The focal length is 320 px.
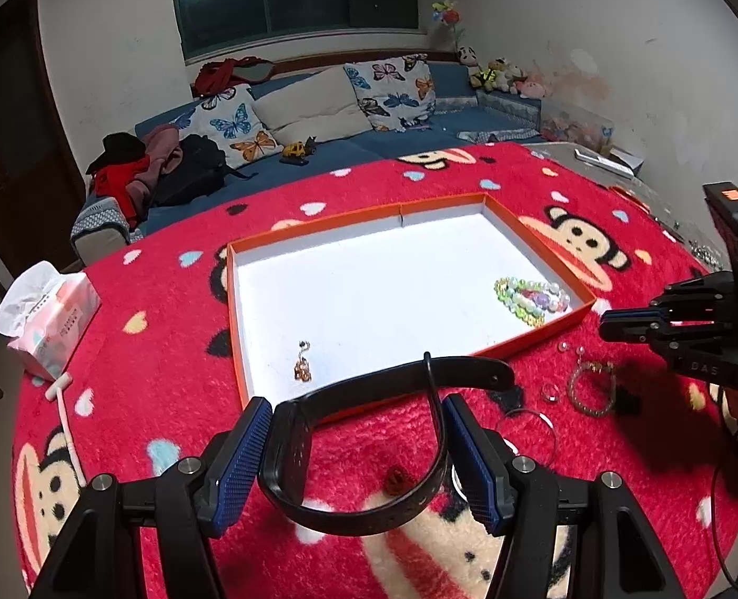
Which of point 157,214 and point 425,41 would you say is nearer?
point 157,214

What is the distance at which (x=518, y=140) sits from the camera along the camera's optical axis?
1.55 metres

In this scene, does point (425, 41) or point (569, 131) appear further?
point (425, 41)

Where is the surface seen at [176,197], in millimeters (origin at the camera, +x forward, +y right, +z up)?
(1118, -786, 433)

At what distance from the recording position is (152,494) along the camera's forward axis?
0.196ft

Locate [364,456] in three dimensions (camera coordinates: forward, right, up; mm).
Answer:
(189, -2, -100)

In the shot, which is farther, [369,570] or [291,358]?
[291,358]

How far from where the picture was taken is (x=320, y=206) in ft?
1.31

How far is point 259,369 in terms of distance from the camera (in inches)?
9.14

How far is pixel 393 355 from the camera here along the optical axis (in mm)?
241

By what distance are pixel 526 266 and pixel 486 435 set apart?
0.890 ft

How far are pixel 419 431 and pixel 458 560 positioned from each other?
0.09m

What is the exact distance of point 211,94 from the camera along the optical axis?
1.35 meters

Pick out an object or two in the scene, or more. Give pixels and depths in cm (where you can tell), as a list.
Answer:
- small brown pendant (303, 367): 23.3 cm
- tissue pack (52, 317)
- black wristband (367, 439): 19.8 cm
- coloured bead bracelet (531, 296)
- white stick (64, 423)

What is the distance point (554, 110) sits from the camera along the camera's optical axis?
1468 millimetres

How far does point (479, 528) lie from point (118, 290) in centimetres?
44.0

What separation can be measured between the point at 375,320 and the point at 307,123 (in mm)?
1621

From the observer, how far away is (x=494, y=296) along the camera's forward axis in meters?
0.28
